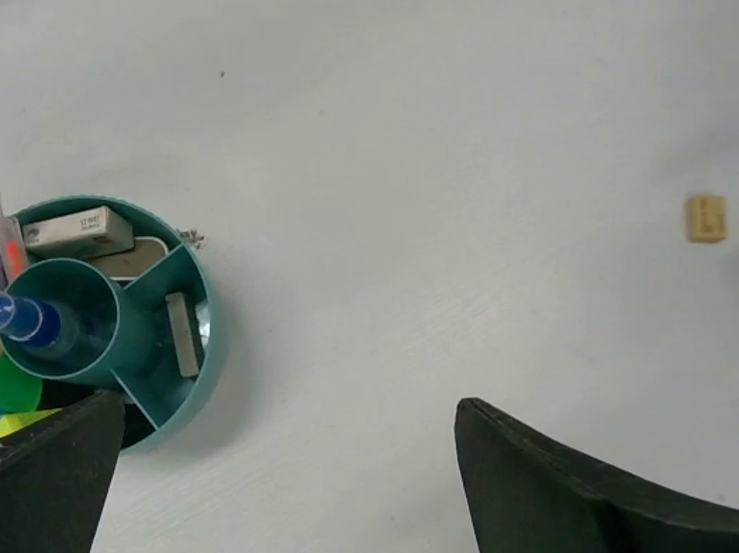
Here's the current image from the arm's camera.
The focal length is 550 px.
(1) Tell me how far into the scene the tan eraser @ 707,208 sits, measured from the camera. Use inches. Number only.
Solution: 15.8
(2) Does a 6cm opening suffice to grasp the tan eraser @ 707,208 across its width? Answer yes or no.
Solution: yes
